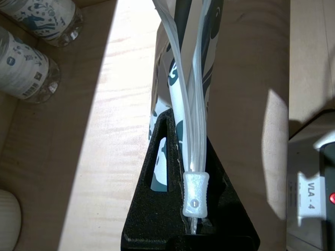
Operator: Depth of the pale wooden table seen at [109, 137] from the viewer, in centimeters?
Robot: It's 26.7 centimeters away.
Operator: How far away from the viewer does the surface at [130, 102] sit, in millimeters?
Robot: Around 270 millimeters.
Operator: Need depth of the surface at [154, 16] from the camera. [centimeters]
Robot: Close to 29.5 centimeters.
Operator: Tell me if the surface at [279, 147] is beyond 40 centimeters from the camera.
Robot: No
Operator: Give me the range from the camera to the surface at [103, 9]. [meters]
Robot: About 0.338 meters.
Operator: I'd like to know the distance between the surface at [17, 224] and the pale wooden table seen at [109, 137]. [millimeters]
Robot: Around 148 millimeters.
